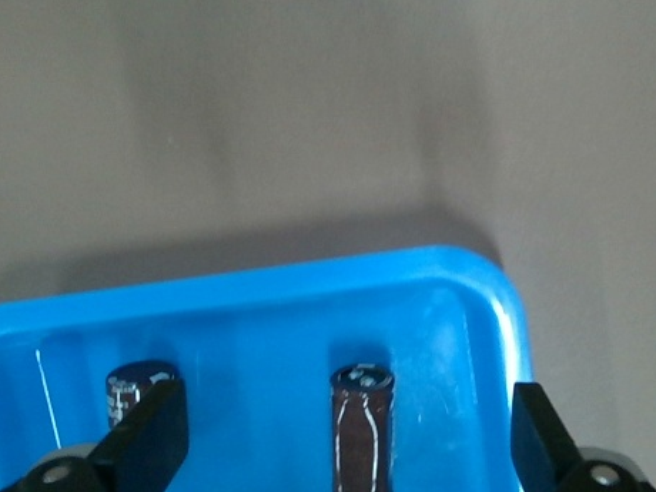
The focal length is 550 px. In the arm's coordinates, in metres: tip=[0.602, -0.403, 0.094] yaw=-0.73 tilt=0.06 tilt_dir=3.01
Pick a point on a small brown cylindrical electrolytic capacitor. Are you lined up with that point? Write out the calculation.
Small brown cylindrical electrolytic capacitor: at (361, 388)
Spot straight below the gripper: (372, 307)
Gap right in the picture ~ -0.004 m
Gap up in the picture ~ -0.029 m
Picture right, in the arm's axes = (cos(yaw), sin(yaw)) = (cos(-0.73), sin(-0.73)) = (0.745, -0.667)
Picture up, in the arm's axes = (-sin(yaw), cos(yaw)) = (0.667, 0.745)
Move = gap right * picture right + gap up * picture up = -0.004 * (0.745, -0.667) + (-0.029) * (0.667, 0.745) = (-0.022, -0.019) m
Goal = tip + move = (0.602, -0.403) + (-0.022, -0.019) = (0.580, -0.422) m
Distance to move = sqrt((-0.022)**2 + (-0.019)**2) = 0.029 m
Lined up (within 0.02 m)? 0.029 >= 0.02, so no
